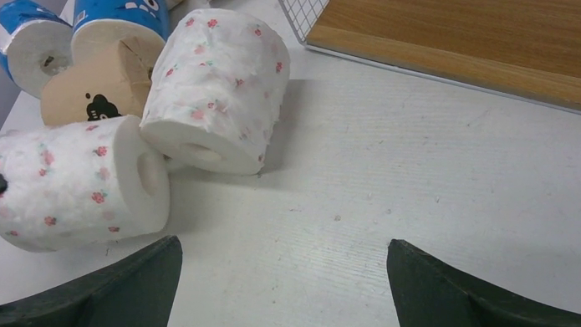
The z-distance from the camera to the brown roll located at (97, 91) is 35.0 centimetres.
With respect to the fingers, the brown roll located at (97, 91) is located on the left.
